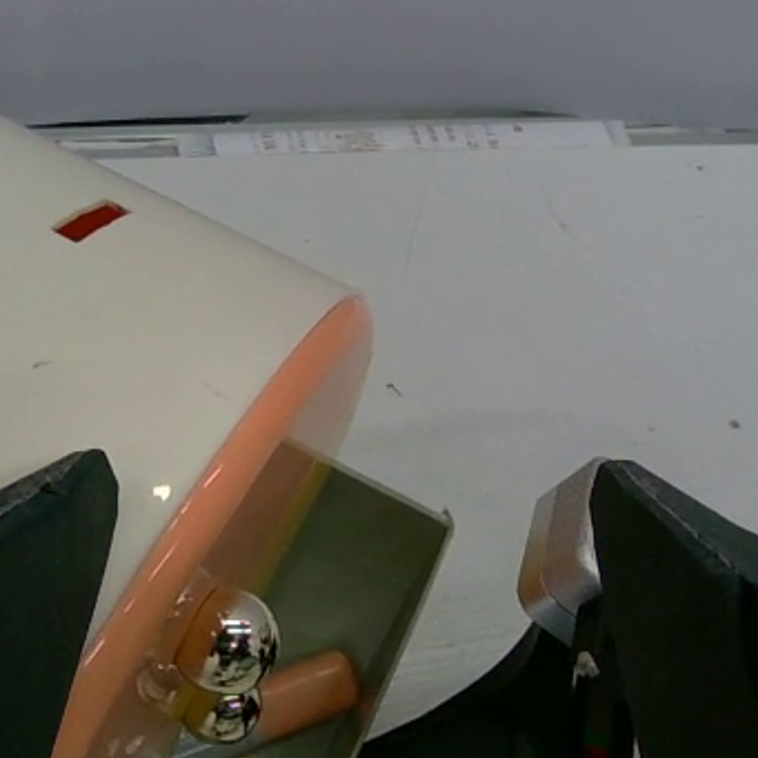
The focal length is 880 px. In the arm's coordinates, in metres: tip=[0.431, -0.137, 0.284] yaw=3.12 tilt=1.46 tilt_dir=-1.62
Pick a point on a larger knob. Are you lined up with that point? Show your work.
Larger knob: at (227, 650)
Where the gripper would land if lowered vertically: (220, 750)
Gap right in the picture ≈ -0.015 m
Gap up in the picture ≈ -0.016 m (measured parallel to the ground, though from here the point appears above the landing spot)
Picture right, in the arm's axes = (cos(yaw), sin(yaw)) = (cos(3.12), sin(3.12)) = (-1.000, 0.022)
Picture up, in the arm's axes = (-sin(yaw), cos(yaw)) = (-0.022, -1.000)
Move = gap right × picture right + gap up × picture up = -0.015 × (-1.000, 0.022) + (-0.016) × (-0.022, -1.000) = (0.015, 0.016) m
Target = tip + move = (0.431, -0.137) + (0.015, 0.016) = (0.446, -0.121) m
Length of the move = √(0.015² + 0.016²) = 0.022 m
Lined up (within 0.02 m)? 0.022 ≥ 0.02, so no
